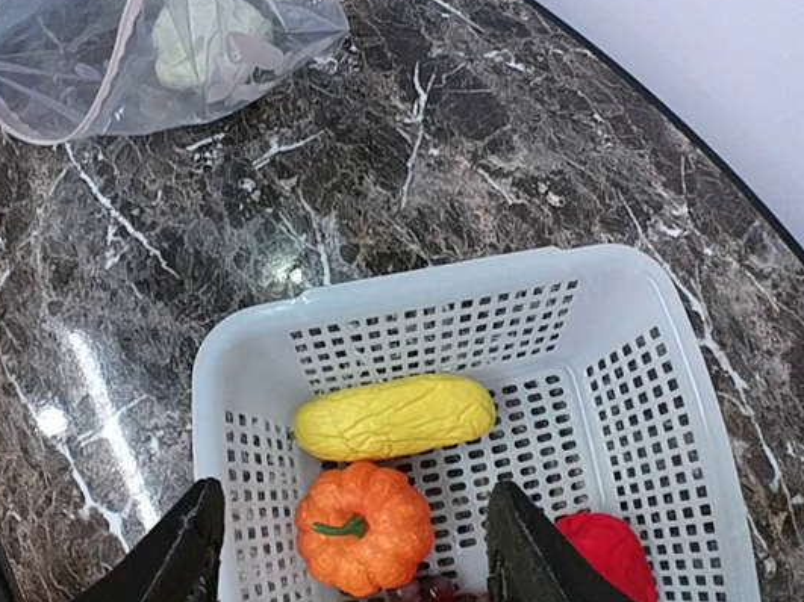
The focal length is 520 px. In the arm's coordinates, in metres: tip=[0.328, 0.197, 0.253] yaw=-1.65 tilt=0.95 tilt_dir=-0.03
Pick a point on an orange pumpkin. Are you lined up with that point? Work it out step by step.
Orange pumpkin: at (365, 534)
Where the gripper would land, going straight down: (379, 505)
Gap right in the image ~ -0.007 m
Gap up in the image ~ -0.017 m
Image right, in the arm's axes = (cos(yaw), sin(yaw)) = (cos(-1.65), sin(-1.65)) = (-0.079, -0.997)
Image up, in the arm's axes = (-sin(yaw), cos(yaw)) = (0.997, -0.079)
Move = gap right * image right + gap up * image up = -0.007 * (-0.079, -0.997) + (-0.017) * (0.997, -0.079) = (-0.016, 0.008) m
Goal = tip + move = (0.328, 0.197) + (-0.016, 0.008) = (0.312, 0.205) m
Length of the move = sqrt((-0.016)**2 + 0.008**2) = 0.018 m
Lined up (within 0.02 m)? 0.018 < 0.02, so yes
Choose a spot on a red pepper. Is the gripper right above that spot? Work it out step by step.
Red pepper: at (604, 539)
Where the gripper would land, going straight down: (379, 505)
Gap right in the image ~ 0.122 m
Gap up in the image ~ -0.030 m
Image right, in the arm's axes = (cos(yaw), sin(yaw)) = (cos(-1.65), sin(-1.65)) = (-0.079, -0.997)
Image up, in the arm's axes = (-sin(yaw), cos(yaw)) = (0.997, -0.079)
Move = gap right * image right + gap up * image up = 0.122 * (-0.079, -0.997) + (-0.030) * (0.997, -0.079) = (-0.040, -0.119) m
Goal = tip + move = (0.328, 0.197) + (-0.040, -0.119) = (0.288, 0.078) m
Length of the move = sqrt((-0.040)**2 + (-0.119)**2) = 0.126 m
Lined up (within 0.02 m)? 0.126 >= 0.02, so no
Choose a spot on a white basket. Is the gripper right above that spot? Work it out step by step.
White basket: at (577, 338)
Where the gripper would land, going straight down: (379, 505)
Gap right in the image ~ 0.128 m
Gap up in the image ~ 0.095 m
Image right, in the arm's axes = (cos(yaw), sin(yaw)) = (cos(-1.65), sin(-1.65)) = (-0.079, -0.997)
Image up, in the arm's axes = (-sin(yaw), cos(yaw)) = (0.997, -0.079)
Move = gap right * image right + gap up * image up = 0.128 * (-0.079, -0.997) + 0.095 * (0.997, -0.079) = (0.085, -0.135) m
Goal = tip + move = (0.328, 0.197) + (0.085, -0.135) = (0.413, 0.062) m
Length of the move = sqrt(0.085**2 + (-0.135)**2) = 0.160 m
Lined up (within 0.02 m)? 0.160 >= 0.02, so no
